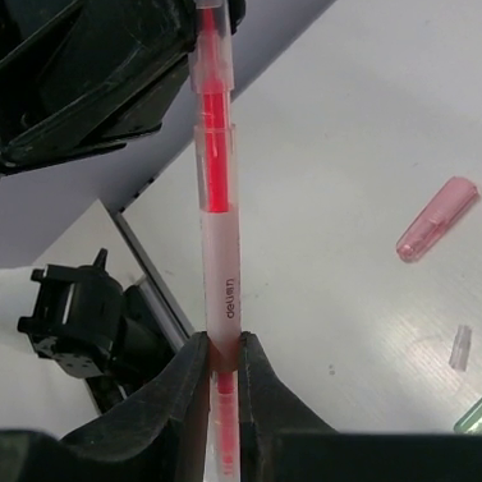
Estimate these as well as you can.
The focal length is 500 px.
- how wide the pink pen at column 458, row 194 is? Roughly is fine.
- Roughly 27 millimetres.
- how long the pink pen at column 458, row 194 in real life
Roughly is fine.
- Estimated 87 millimetres.
